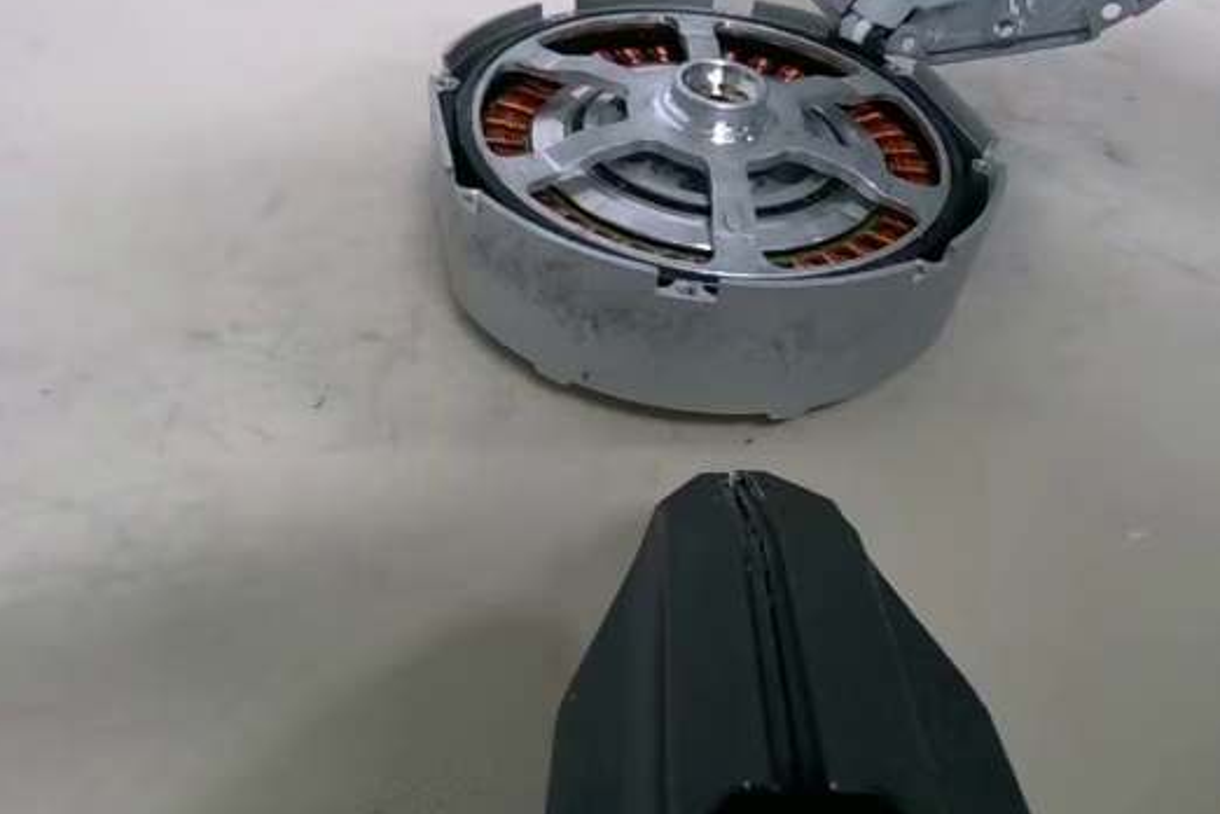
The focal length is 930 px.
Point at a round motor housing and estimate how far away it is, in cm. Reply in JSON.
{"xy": [709, 211], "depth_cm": 13.2}
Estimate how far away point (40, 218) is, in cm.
15.5
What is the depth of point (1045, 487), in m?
0.131
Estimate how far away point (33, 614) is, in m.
0.104
